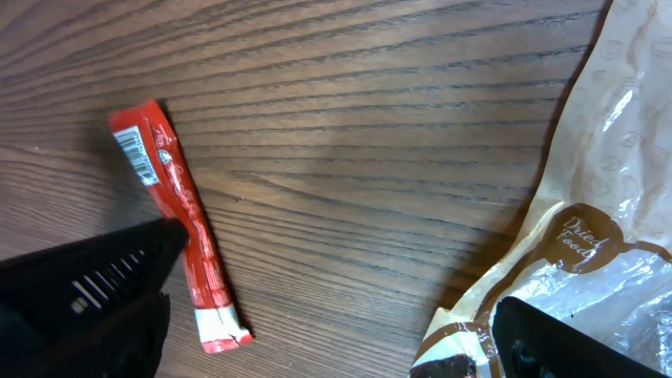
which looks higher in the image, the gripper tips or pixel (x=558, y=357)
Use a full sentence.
In the image, the gripper tips appear higher than pixel (x=558, y=357).
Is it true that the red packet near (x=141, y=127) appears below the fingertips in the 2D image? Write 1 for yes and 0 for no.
0.
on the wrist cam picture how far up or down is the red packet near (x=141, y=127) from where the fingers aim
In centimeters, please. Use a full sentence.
Relative to where the jaws point in the wrist view, the red packet is 2.4 cm up.
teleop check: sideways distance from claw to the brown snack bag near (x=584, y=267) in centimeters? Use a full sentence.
Lining my fingers up with the brown snack bag takes a sideways move of 8.1 cm right.
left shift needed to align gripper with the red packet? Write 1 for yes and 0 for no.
1
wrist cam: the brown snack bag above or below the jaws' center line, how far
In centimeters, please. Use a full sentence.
The up/down offset of the brown snack bag from the tool axis, in the end effector's frame, is 0.3 cm up.
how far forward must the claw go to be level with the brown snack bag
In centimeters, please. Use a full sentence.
The fingertips would draw level with the brown snack bag after a forward move of 1.7 cm.
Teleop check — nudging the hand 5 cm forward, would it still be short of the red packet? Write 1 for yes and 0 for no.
1
